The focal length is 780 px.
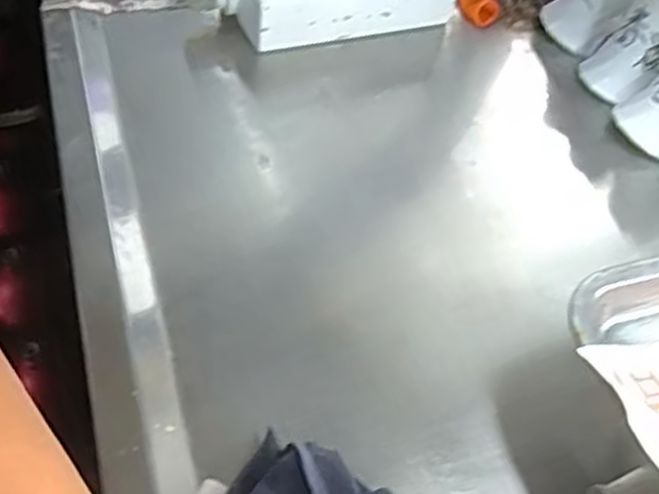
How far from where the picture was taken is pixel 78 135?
525mm

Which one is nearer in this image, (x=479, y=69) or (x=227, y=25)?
(x=227, y=25)

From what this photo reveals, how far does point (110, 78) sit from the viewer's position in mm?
657

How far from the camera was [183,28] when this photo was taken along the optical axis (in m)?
0.65

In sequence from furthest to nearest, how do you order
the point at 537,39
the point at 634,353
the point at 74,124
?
the point at 537,39, the point at 74,124, the point at 634,353

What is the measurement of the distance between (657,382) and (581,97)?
343 millimetres

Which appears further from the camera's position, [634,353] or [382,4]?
[382,4]

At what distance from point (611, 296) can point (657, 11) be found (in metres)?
0.30

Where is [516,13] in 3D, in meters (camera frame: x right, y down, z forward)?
(0.166, -0.207, 0.706)

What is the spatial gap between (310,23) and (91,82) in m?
0.19

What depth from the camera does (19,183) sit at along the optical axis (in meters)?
1.07

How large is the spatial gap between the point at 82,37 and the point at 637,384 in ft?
1.62

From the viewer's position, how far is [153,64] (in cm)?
65.5

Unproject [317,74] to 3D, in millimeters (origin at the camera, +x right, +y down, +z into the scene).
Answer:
(-10, -145, 665)

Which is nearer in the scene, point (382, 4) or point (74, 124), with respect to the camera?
point (74, 124)

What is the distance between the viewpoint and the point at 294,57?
637 millimetres

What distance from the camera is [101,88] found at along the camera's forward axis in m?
0.66

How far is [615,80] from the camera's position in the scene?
0.62 metres

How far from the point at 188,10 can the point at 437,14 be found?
20.4 centimetres

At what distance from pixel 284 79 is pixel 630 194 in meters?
0.29

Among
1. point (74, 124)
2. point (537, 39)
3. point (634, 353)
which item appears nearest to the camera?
point (634, 353)

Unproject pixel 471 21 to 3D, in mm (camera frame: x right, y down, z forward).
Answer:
(126, -201, 707)

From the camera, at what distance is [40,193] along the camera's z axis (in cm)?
107.0
